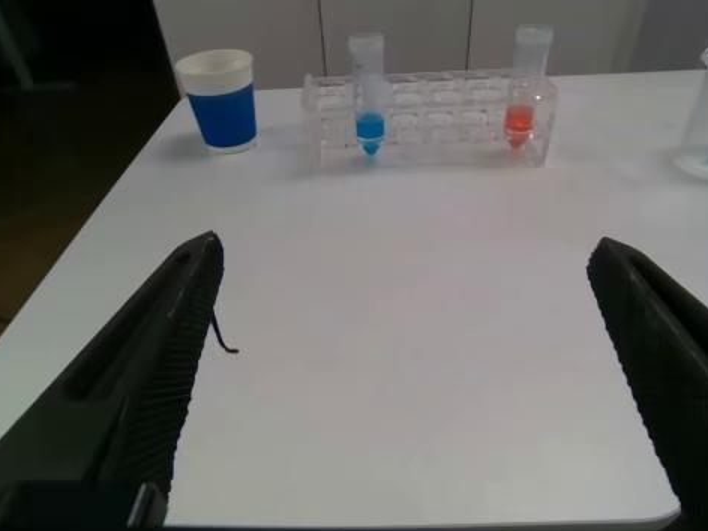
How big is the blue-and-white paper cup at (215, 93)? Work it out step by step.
Actual span ≈ 10.7 cm
Edge pixels: (213, 50), (218, 152)
Span in the image = √((218 − 213)² + (152 − 50)²) = 102 px
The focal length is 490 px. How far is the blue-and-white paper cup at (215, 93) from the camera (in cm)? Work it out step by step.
Distance = focal length × actual span ÷ span in the image = 490 × 10.7 ÷ 102 = 51.4 cm
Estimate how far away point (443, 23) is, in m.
1.279
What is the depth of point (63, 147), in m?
2.370
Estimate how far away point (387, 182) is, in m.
0.472
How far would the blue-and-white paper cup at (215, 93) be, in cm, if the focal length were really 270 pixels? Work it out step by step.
Distance = focal length × actual span ÷ span in the image = 270 × 10.7 ÷ 102 = 28.3 cm
